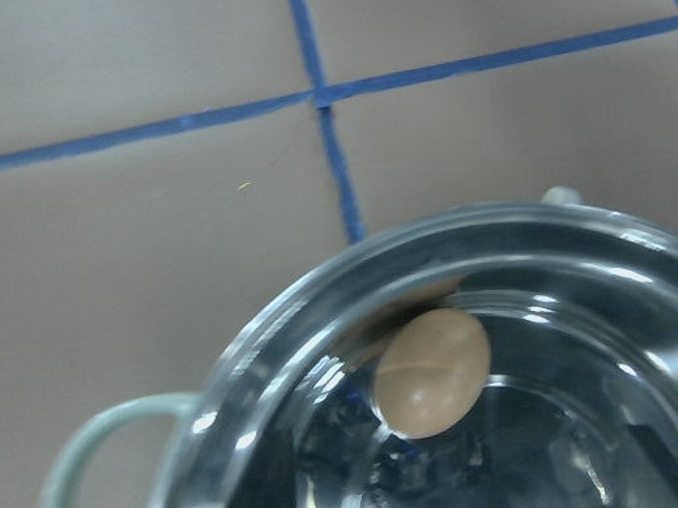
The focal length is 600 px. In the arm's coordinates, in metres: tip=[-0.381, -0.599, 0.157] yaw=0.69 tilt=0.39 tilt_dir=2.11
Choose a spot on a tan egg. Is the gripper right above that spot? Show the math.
Tan egg: at (430, 380)
Where the gripper would land: (422, 432)
Error right in the picture: about 0.003 m
Error up in the picture: about 0.021 m
Picture right, in the arm's axes = (cos(yaw), sin(yaw)) = (cos(0.69), sin(0.69)) = (0.771, 0.637)
Picture up, in the arm's axes = (-sin(yaw), cos(yaw)) = (-0.637, 0.771)
Move = error right * picture right + error up * picture up = 0.003 * (0.771, 0.637) + 0.021 * (-0.637, 0.771) = (-0.011, 0.018) m
New position = tip + move = (-0.381, -0.599) + (-0.011, 0.018) = (-0.392, -0.581) m
Length of the move = sqrt((-0.011)^2 + 0.018^2) = 0.021 m
Lined up (within 0.02 m)? 0.021 >= 0.02, so no
